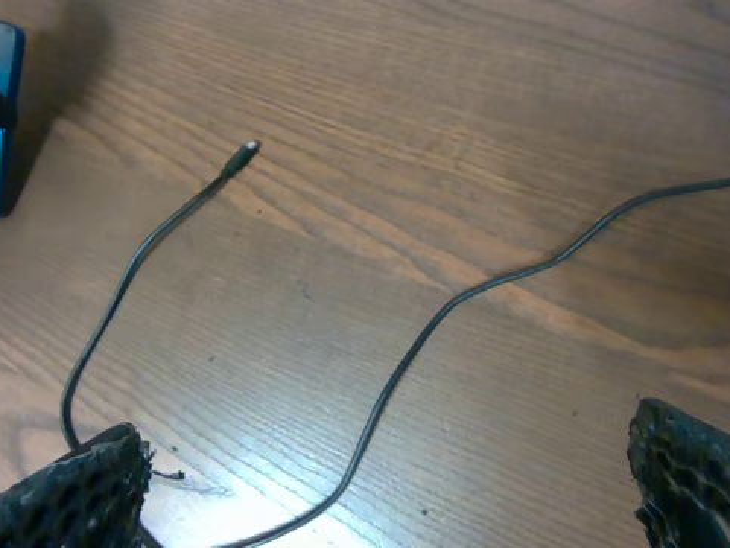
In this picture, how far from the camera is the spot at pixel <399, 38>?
37.6 centimetres

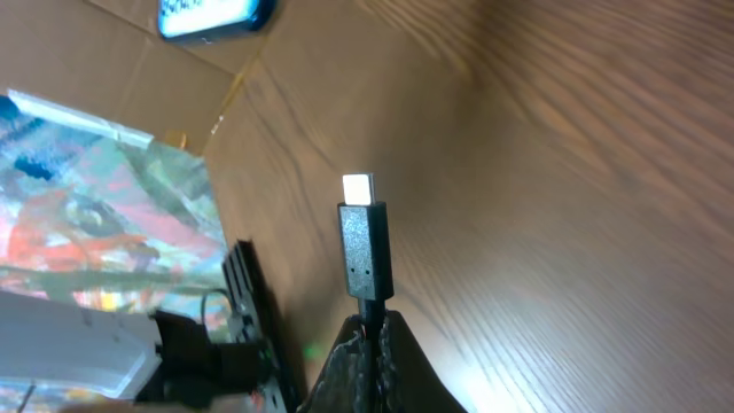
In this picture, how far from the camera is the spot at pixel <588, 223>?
26.7 centimetres

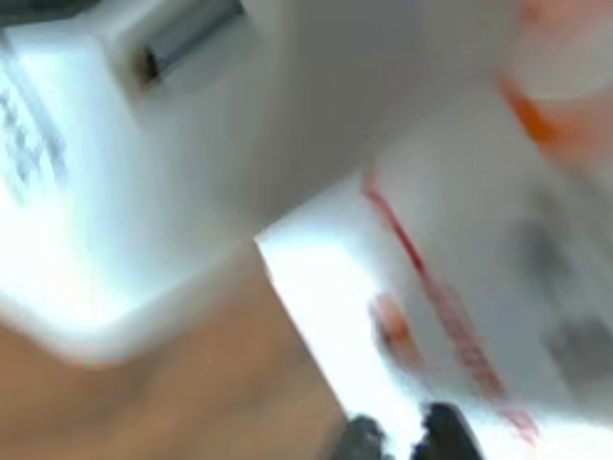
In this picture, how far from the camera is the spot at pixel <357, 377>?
11.1 centimetres

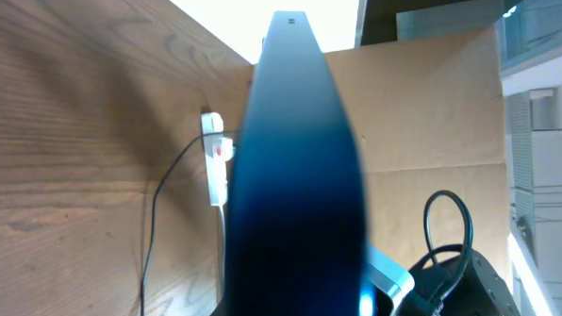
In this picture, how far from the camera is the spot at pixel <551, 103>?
265.7 centimetres

